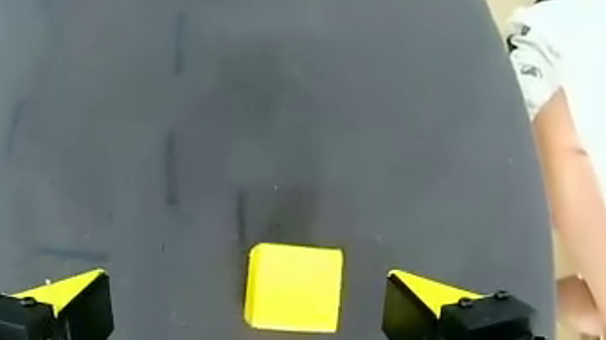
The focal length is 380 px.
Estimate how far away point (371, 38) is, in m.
0.20
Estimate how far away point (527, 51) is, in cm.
54.2
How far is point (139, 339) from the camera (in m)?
0.14
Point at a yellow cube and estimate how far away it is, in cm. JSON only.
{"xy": [292, 281], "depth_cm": 12.3}
